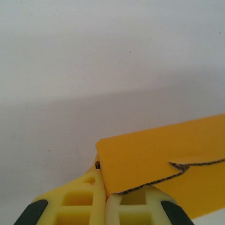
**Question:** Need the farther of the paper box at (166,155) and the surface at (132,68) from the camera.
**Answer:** the surface at (132,68)

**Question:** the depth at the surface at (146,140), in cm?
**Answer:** 9.2 centimeters

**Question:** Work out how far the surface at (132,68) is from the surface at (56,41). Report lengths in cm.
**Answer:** 10.6 centimeters

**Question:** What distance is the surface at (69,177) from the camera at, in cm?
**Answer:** 18.1 centimeters

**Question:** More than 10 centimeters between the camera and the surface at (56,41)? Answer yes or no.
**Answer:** yes

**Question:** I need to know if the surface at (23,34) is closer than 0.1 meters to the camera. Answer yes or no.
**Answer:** no

